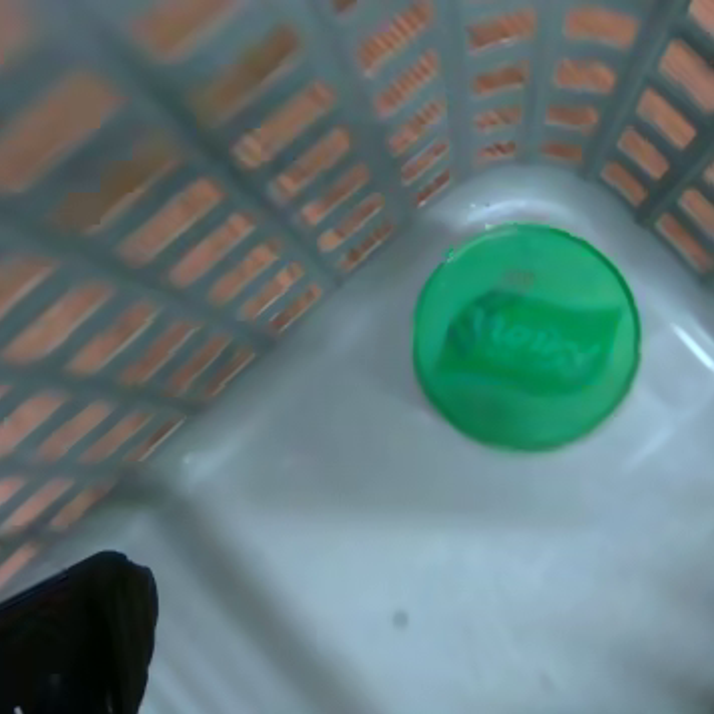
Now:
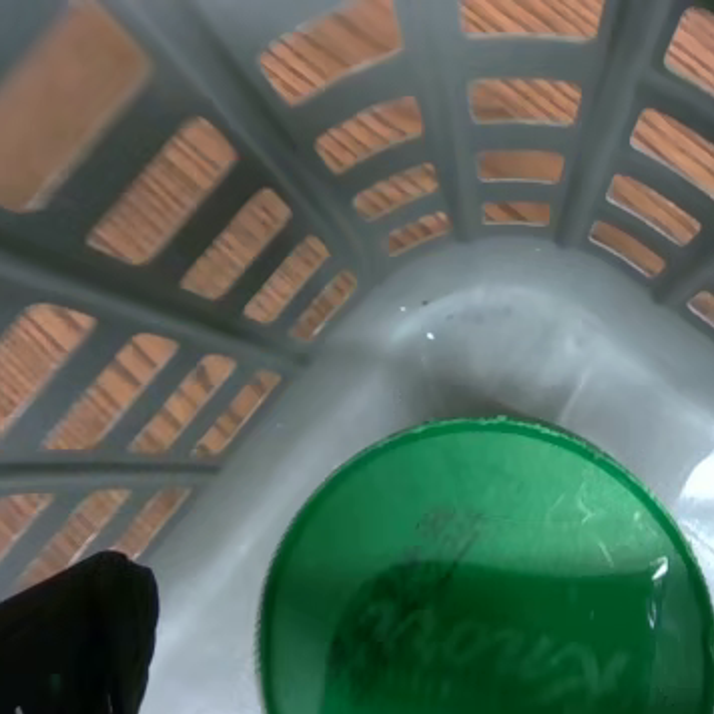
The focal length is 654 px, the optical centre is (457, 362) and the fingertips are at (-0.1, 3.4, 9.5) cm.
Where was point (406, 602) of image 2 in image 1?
[490, 311]
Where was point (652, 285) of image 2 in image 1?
[636, 210]
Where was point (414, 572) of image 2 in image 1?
[496, 297]
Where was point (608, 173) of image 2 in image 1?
[622, 127]
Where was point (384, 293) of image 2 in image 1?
[464, 190]
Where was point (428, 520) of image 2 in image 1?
[507, 274]
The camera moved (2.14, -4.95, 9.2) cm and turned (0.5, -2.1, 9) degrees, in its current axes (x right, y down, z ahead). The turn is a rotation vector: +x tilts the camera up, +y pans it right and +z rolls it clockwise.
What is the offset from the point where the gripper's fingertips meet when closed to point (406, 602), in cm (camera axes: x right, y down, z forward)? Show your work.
Same point in image 1: (490, 311)
Lens distortion: small
Without the rotation = (490, 311) rotated by (-0.5, 2.1, -9) degrees = (506, 310)
Disparity in y = 310 - 602 = -292 px
Pixels from centre = 310 - 362 = -52 px
Depth = (focal length * move down - pixels from centre * move ahead) / disparity = (654 * (-4.95) - (-52) * 9.2) / (-292) = (-3237.3 - (-478.4)) / (-292) = -2758.9 / (-292) = 9.4 cm
Right of the camera = (x - centre x) * depth / focal length = (406 - 457) * 9.4 / 654 = -0.7 cm
Down from the camera = (y - centre y) * depth / focal length = (602 - 362) * 9.4 / 654 = 3.4 cm
Offset = (right, down, depth) - fingertips = (-0.7, 3.4, 9.4) - (-0.1, 3.4, 9.5) = (-0.6, 0.0, -0.1) cm
If I closed now, would that point be between the fingertips? yes
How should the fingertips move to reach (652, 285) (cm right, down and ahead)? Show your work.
Same point in image 1: (636, 210)
Lens distortion: small
Without the rotation = (636, 210) rotated by (-0.5, 2.1, -9) degrees = (636, 186)
Disparity in y = 186 - 285 = -99 px
Pixels from centre = 186 - 362 = -176 px
Depth = (focal length * move down - pixels from centre * move ahead) / disparity = (654 * (-4.95) - (-176) * 9.2) / (-99) = (-3237.3 - (-1619.2)) / (-99) = -1618.1 / (-99) = 16.3 cm
Right of the camera = (x - centre x) * depth / focal length = (652 - 457) * 16.3 / 654 = 4.9 cm
Down from the camera = (y - centre y) * depth / focal length = (285 - 362) * 16.3 / 654 = -1.9 cm
Offset = (right, down, depth) - fingertips = (4.9, -1.9, 16.3) - (-0.1, 3.4, 9.5) = (5.0, -5.3, 6.8) cm
If I closed now, would that point be between the fingertips? no
